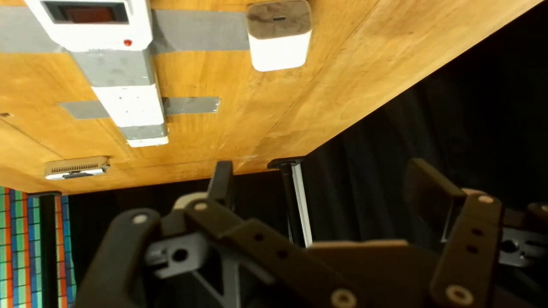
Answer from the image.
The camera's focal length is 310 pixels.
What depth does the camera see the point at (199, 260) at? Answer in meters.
It's about 0.116 meters away.
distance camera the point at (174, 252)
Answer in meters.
Roughly 0.109 meters from the viewpoint.
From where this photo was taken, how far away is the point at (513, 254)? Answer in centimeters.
11.8 centimeters from the camera.
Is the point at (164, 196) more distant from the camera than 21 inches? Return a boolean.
True
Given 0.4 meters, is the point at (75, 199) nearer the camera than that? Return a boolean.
False
